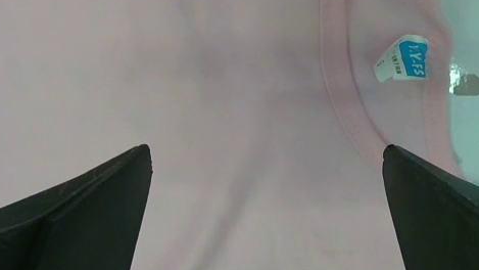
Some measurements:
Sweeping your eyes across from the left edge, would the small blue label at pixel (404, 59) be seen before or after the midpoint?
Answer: after
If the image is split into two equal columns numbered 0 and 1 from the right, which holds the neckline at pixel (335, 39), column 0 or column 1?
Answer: column 0
